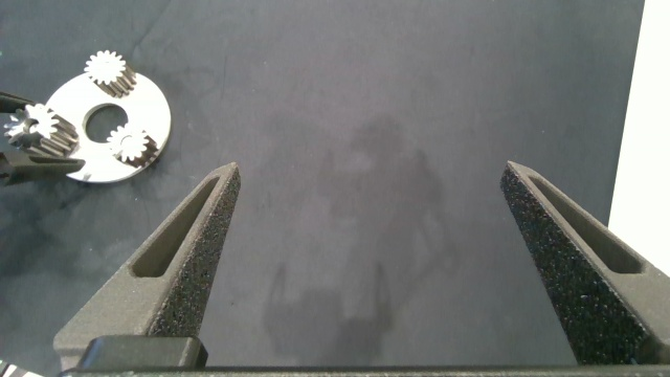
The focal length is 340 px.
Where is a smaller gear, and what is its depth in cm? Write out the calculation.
Pixel: (133, 147)
Edges: (119, 159), (146, 132)
Size in the image = √((146 - 119)² + (159 - 132)²) = 38 px
True size ≈ 3.9 cm
Distance from the camera = focal length × true size / size in the image = 340 × 3.9 / 38 = 34.9 cm
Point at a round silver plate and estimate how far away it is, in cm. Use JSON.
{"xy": [77, 98], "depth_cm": 38.7}
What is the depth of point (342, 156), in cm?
40.2
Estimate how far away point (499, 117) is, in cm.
43.0
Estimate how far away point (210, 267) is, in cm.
9.9
